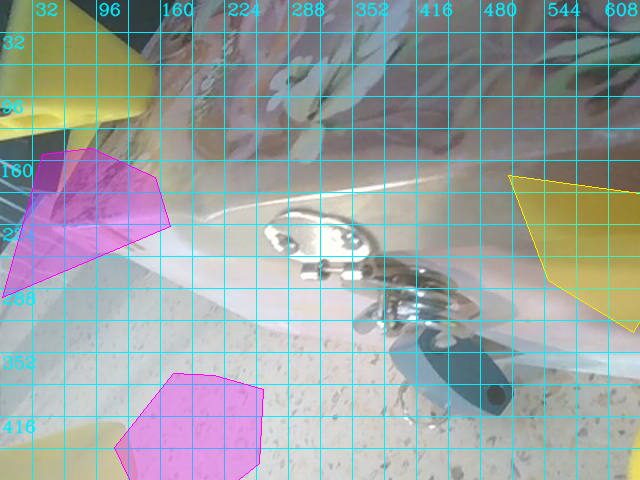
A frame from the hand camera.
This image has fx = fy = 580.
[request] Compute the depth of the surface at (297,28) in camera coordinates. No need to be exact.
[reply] It's 5 inches away.
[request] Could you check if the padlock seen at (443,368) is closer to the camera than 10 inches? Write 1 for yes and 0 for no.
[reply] 1
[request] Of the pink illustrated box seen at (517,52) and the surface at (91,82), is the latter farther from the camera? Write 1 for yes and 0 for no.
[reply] 1
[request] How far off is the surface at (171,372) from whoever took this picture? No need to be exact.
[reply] Roughly 10 inches.
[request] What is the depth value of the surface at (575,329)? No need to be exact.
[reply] Around 4 inches.
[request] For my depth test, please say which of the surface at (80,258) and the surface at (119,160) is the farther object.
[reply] The surface at (80,258) is further away.
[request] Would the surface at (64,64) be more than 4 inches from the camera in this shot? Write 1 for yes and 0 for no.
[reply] 1
